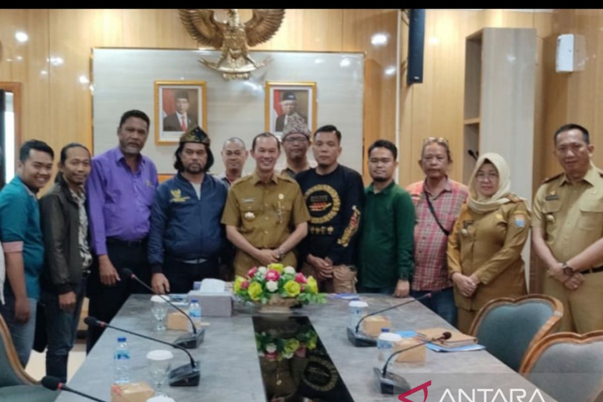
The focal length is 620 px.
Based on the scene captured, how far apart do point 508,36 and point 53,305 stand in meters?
3.59

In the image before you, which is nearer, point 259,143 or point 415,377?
point 415,377

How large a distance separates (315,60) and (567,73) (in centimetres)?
194

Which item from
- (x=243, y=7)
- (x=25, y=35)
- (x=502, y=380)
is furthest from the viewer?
(x=25, y=35)

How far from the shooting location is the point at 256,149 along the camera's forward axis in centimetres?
337

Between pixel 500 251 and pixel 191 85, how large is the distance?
2.91 meters

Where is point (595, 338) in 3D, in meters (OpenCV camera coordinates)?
(0.91, 0.43, 1.94)

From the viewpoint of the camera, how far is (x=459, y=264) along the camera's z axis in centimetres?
332

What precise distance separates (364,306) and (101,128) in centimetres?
323

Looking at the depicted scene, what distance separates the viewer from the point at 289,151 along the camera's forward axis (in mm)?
3777

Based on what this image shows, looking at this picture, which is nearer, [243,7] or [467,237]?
[243,7]

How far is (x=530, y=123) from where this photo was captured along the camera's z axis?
15.2ft

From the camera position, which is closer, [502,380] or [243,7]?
[243,7]

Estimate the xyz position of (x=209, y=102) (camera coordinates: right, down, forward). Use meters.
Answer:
(-0.75, -0.80, 5.06)

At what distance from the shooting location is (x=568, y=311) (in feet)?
10.6

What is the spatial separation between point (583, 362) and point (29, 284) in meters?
2.39

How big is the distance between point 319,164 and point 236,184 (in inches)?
19.3

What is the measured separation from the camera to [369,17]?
16.8ft

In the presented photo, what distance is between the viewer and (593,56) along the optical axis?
444 centimetres

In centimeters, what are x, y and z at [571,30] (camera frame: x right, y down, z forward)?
(205, -129, 474)

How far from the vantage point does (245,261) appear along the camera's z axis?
329cm

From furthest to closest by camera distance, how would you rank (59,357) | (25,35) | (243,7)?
(25,35), (59,357), (243,7)

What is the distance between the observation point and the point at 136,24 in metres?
5.01
